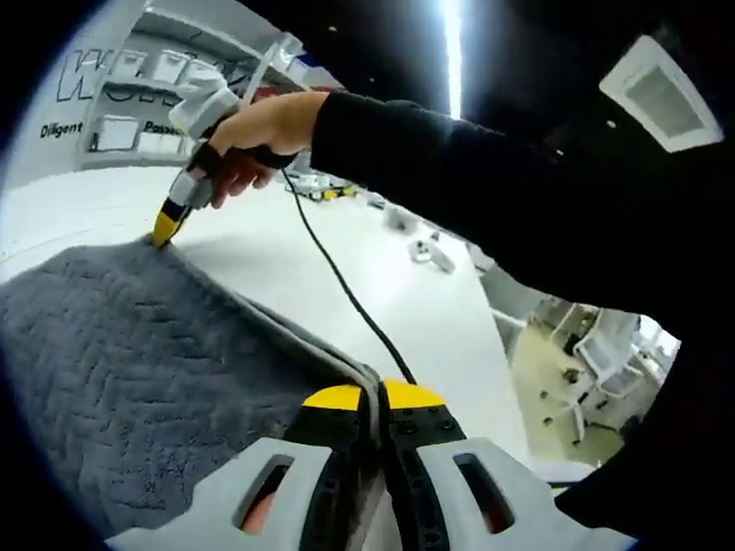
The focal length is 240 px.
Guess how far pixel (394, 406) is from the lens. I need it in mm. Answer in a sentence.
It's about 80 mm away.
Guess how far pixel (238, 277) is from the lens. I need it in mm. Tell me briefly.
Depth: 244 mm.
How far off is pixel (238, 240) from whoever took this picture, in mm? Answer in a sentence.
It's about 329 mm away.
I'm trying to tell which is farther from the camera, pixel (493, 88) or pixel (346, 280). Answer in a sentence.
It would be pixel (493, 88).
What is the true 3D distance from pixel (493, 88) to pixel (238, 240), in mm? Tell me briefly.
3454 mm
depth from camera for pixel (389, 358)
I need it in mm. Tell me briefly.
Somewhere near 221 mm.
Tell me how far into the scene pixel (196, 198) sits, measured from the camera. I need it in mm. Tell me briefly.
Roughly 195 mm from the viewpoint.
